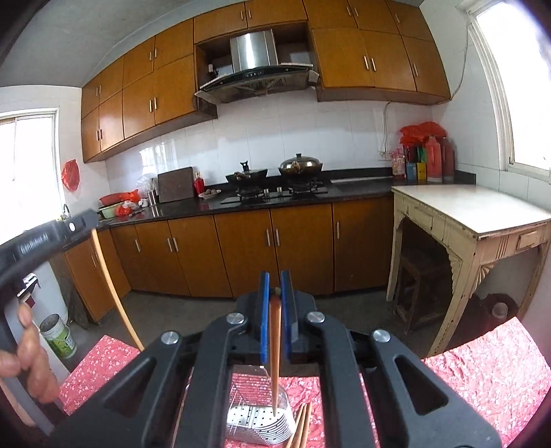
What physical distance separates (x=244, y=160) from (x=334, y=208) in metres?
0.914

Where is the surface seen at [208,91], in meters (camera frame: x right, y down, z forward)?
(-0.461, -0.918, 1.213)

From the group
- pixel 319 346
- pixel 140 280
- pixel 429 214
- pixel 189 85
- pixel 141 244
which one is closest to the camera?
pixel 319 346

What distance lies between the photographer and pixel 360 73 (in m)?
1.084

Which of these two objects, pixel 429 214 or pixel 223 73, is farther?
pixel 223 73

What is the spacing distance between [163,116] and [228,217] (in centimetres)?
97.4

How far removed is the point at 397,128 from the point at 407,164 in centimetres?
35.1

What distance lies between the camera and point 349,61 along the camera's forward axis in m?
1.065

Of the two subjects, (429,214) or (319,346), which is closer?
(319,346)

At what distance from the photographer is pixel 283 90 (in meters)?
1.490

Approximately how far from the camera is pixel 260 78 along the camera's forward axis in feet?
3.814

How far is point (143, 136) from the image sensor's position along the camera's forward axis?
1541mm

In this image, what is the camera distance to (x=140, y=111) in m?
1.325

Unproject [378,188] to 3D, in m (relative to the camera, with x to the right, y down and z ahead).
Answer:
(0.671, -0.231, 1.259)

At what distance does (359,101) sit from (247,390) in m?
1.922

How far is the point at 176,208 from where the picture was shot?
1.533 meters

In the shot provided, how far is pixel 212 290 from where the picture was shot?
1524 mm

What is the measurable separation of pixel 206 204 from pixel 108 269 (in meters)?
1.124

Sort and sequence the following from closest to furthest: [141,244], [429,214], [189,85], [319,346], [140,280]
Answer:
[319,346] → [429,214] → [189,85] → [141,244] → [140,280]

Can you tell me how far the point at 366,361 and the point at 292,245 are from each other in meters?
1.266

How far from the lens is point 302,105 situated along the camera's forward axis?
1.541 m

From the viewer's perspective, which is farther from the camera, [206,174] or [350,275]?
[206,174]

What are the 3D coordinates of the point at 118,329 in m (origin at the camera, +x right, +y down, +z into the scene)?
(-1.210, 0.811, 1.147)
